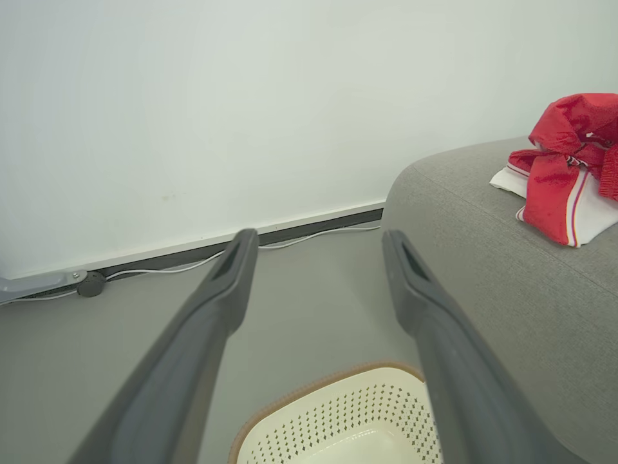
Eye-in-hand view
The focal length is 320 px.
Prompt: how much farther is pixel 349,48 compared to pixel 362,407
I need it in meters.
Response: 0.193 metres.

